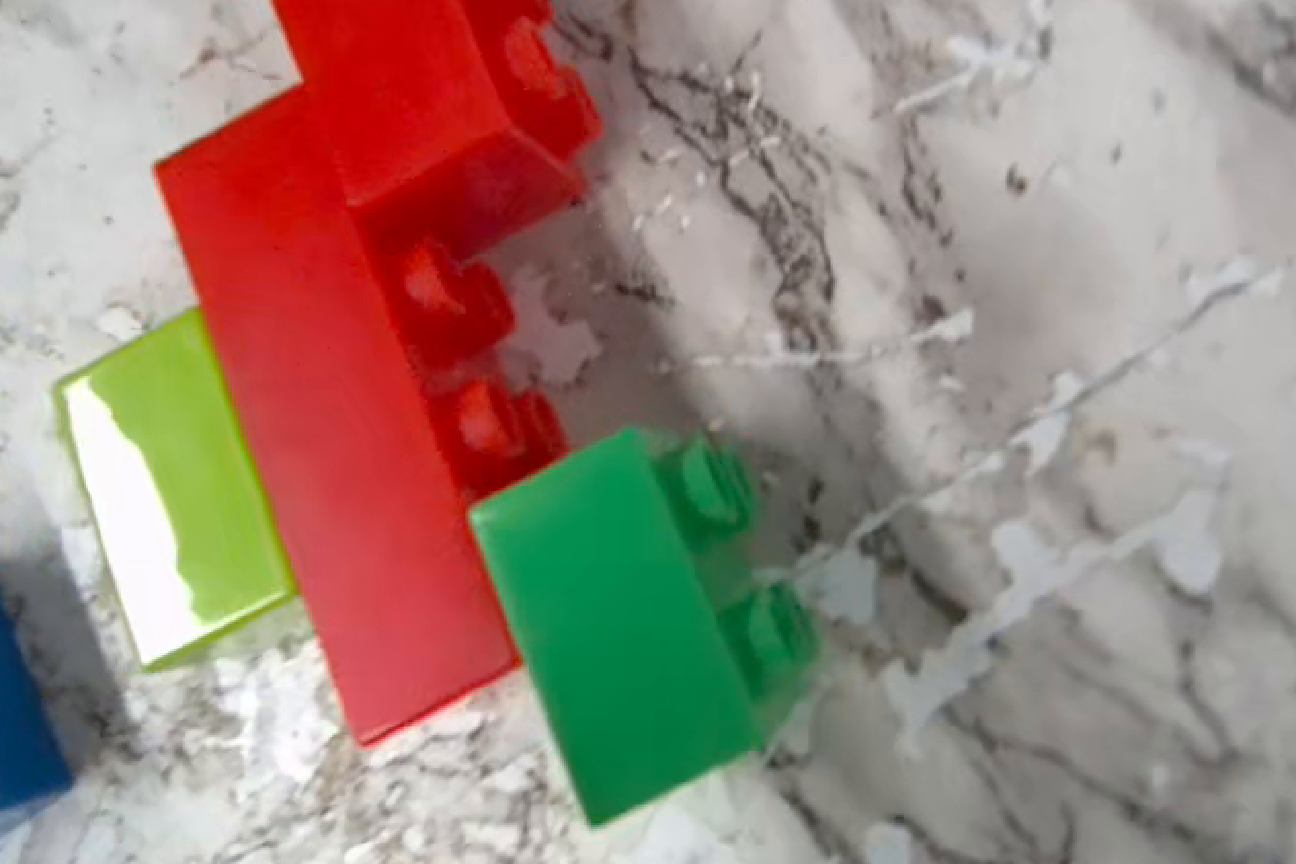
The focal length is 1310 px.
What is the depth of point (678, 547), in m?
0.126
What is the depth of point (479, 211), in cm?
14.8
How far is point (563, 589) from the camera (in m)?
0.126
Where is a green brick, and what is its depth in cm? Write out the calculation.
Location: (658, 652)
Opposite edges: (525, 664), (746, 570)
Size in pixels = sqrt((746 - 525)**2 + (664 - 570)**2) = 240 px
Physical size ~ 2.3 cm
Depth = focal length * physical size / size in pixels = 1310 * 2.3 / 240 = 12.6 cm
